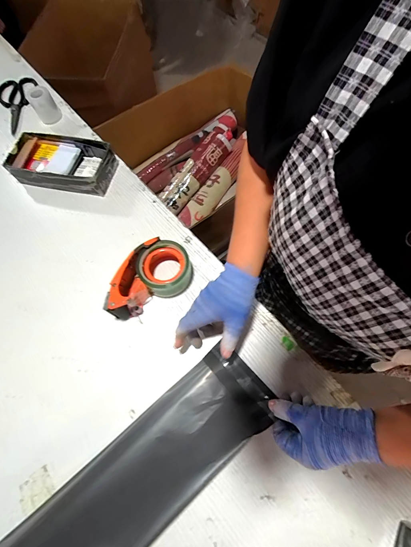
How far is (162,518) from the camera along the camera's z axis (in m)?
0.315

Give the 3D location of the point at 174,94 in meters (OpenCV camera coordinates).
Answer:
(-0.126, -0.738, 1.071)

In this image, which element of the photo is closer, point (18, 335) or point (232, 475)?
point (232, 475)

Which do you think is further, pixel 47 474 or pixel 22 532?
pixel 47 474

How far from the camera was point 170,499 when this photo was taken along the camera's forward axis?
1.051 feet

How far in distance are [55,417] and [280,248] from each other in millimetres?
436

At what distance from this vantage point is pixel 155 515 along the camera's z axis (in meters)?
0.315

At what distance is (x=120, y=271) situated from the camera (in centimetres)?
44.0

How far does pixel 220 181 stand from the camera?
106.2cm

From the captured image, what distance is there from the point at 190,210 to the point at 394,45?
931mm

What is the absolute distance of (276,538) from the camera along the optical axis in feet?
1.134

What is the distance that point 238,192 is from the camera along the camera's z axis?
397mm

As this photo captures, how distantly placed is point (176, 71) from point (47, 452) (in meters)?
2.401

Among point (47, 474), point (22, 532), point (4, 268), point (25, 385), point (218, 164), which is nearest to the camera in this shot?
point (22, 532)

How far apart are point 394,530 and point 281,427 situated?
191 mm

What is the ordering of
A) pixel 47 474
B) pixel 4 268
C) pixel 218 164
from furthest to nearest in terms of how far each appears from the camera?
1. pixel 218 164
2. pixel 4 268
3. pixel 47 474

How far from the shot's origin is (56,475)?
0.381 metres

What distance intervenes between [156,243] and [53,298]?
0.740 feet

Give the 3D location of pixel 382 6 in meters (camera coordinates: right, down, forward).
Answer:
(0.101, -0.153, 0.149)

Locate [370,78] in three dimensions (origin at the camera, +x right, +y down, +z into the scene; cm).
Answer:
(10.5, -12.3, 16.4)

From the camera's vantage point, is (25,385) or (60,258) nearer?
(25,385)

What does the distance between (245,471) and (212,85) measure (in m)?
1.380

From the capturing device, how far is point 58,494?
36.1cm
